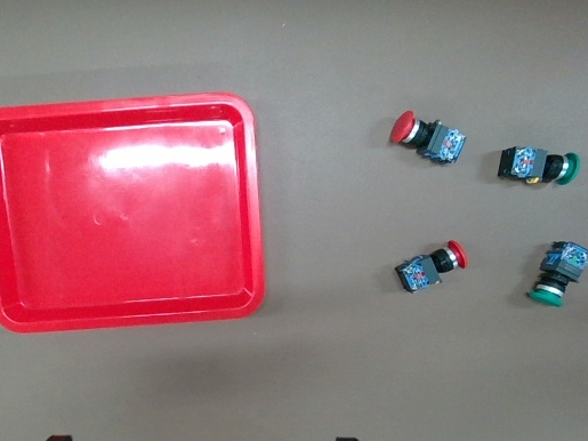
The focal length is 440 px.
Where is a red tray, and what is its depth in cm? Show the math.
Position in the image: (119, 206)
Endpoints: (107, 101), (123, 324)
Size in pixels = sqrt((123 - 107)**2 + (324 - 101)**2) = 224 px
Real size ~ 26.0 cm
Depth = focal length * real size / size in pixels = 440 * 26.0 / 224 = 51.1 cm
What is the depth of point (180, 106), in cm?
50.1
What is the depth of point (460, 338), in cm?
57.9
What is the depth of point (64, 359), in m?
0.572
